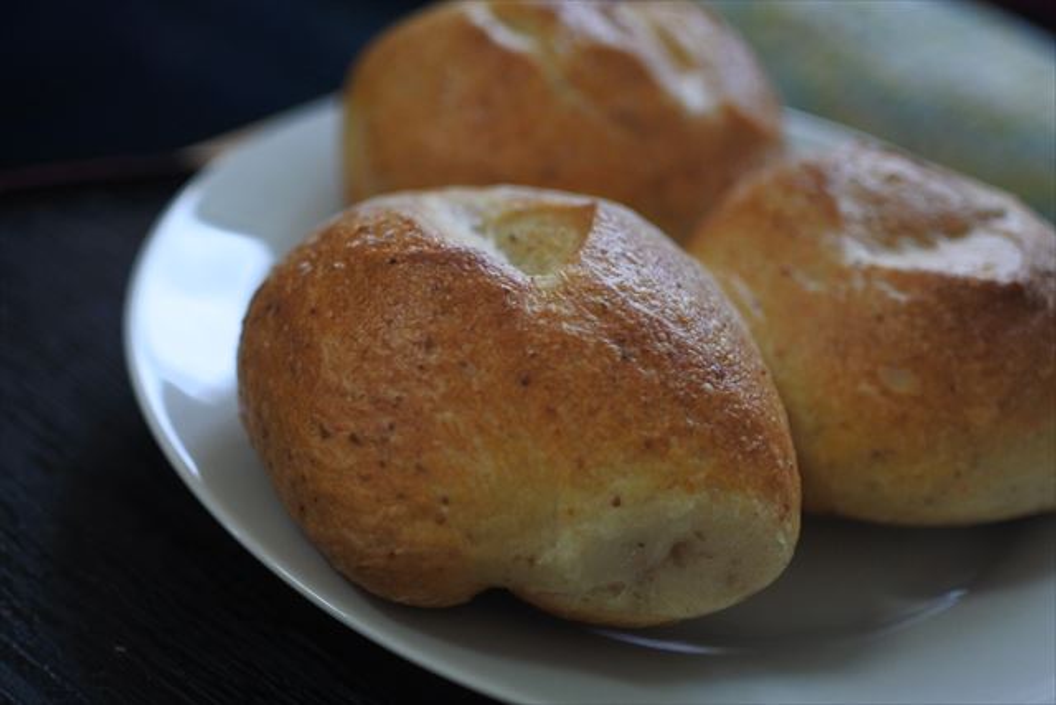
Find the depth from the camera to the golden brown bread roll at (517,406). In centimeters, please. Estimated at 29.2cm.
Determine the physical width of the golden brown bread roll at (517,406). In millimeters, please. 67mm, roughly.
